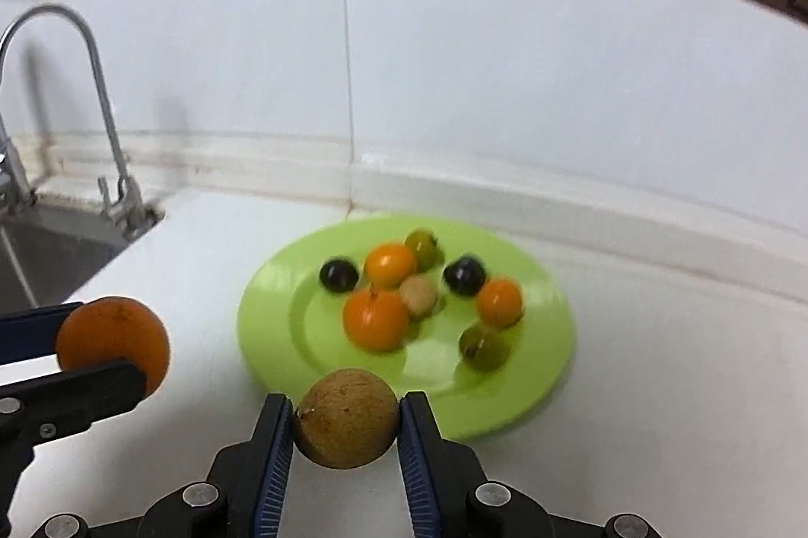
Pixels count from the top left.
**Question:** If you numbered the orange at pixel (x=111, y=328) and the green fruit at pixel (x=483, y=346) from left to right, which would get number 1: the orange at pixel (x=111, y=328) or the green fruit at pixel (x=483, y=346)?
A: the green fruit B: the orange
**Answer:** B: the orange

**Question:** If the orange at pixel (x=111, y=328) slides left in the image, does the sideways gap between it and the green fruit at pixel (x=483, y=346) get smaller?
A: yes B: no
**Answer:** B: no

